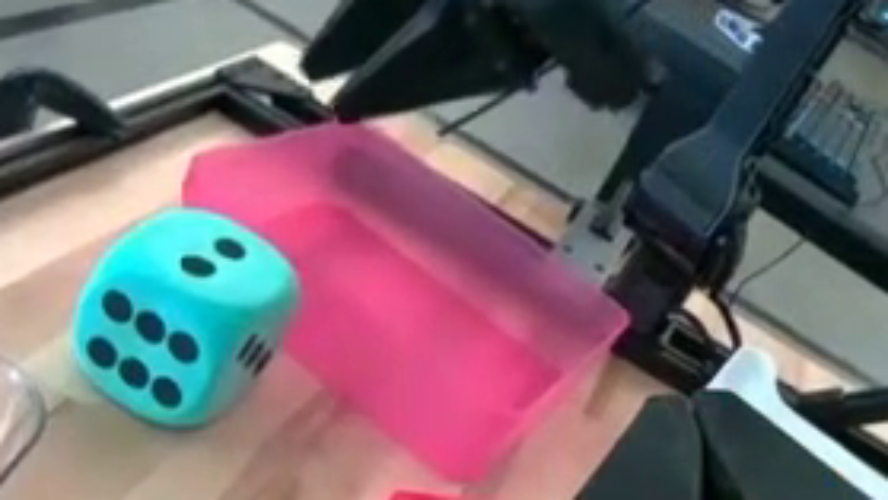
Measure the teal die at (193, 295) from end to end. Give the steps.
Actual span ~ 10.6 cm
Endpoints: (127, 406), (237, 223)
Span in the image = sqrt((237 - 127)**2 + (406 - 223)**2) = 214 px
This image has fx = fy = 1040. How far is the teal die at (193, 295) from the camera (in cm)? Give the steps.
Distance = focal length * actual span / span in the image = 1040 * 10.6 / 214 = 51.5 cm
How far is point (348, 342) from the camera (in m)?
0.584
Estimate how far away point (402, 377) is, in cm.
57.5
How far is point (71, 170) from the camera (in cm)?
64.9
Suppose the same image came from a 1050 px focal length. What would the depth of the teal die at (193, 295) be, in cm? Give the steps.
Distance = focal length * actual span / span in the image = 1050 * 10.6 / 214 = 52.0 cm
